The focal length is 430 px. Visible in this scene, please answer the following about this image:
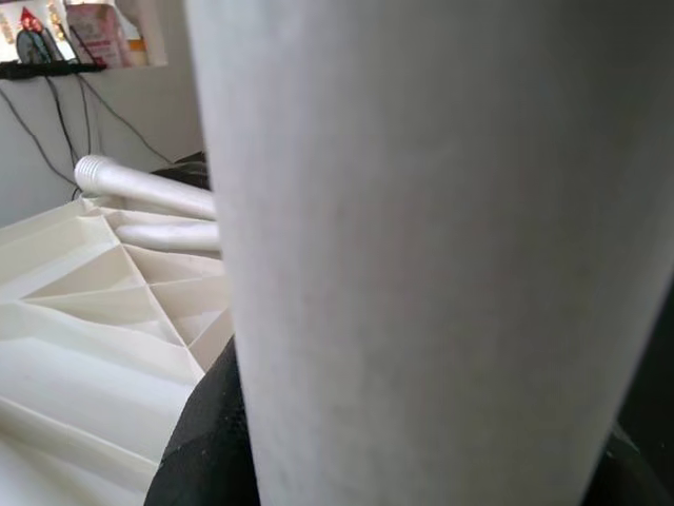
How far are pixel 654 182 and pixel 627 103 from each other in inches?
0.42

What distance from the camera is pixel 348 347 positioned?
0.178 feet

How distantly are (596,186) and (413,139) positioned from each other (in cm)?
2.1

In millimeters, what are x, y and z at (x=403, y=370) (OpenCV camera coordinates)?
(8, 16, 54)

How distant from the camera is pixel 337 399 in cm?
5.7

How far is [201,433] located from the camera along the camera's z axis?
0.06 meters

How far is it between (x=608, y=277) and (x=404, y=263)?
0.03 m

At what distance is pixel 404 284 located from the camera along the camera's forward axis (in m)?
0.05

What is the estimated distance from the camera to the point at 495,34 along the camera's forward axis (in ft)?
0.13

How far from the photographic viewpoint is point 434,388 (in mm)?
55

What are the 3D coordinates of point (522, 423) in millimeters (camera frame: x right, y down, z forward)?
(25, 24, 57)

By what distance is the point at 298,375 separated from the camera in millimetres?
58

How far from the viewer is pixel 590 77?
0.04 meters

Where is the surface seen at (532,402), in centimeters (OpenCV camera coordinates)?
(2.6, 2.1, 5.7)

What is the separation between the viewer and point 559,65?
0.04 m

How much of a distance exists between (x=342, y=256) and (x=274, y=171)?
0.01 m

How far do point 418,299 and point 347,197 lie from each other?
0.048ft

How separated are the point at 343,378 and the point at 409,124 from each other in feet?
0.11
